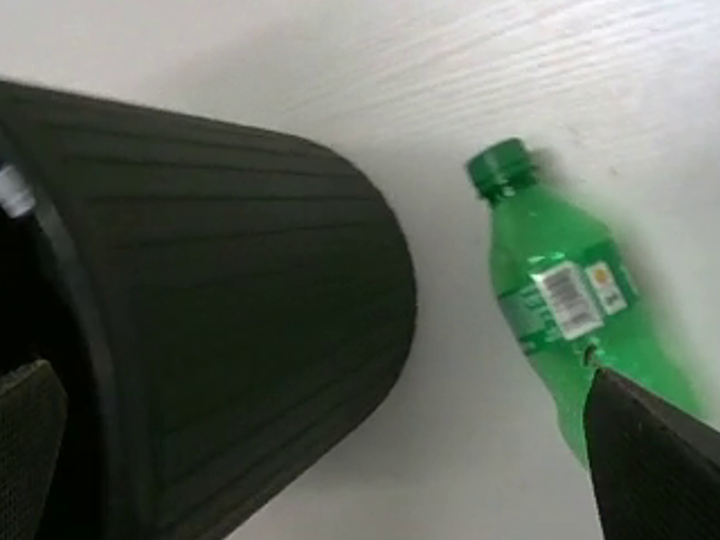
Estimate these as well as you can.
sensor-to-green bottle @ (570, 302) distance:
38.8 centimetres
left/right shift for the green bottle @ (570, 302):
Right by 9.8 centimetres
